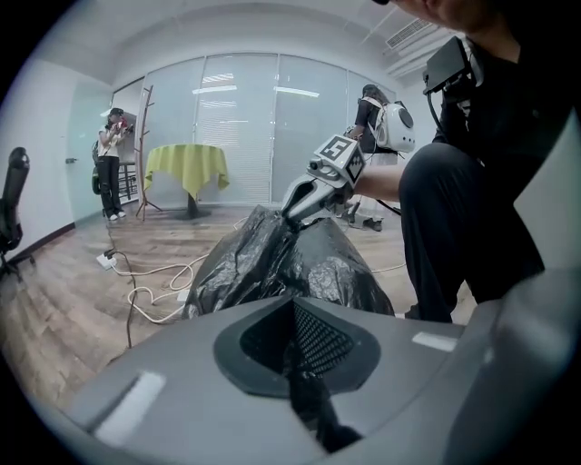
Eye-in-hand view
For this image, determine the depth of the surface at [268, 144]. The depth is 1.737 metres.
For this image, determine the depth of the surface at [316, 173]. The depth is 0.270 metres.
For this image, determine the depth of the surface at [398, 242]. The depth is 0.999 metres.
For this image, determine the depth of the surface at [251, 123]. The depth is 1.590 metres.
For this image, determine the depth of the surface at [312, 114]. The depth is 1.650 metres.
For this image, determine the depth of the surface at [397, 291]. The depth is 0.500 metres.
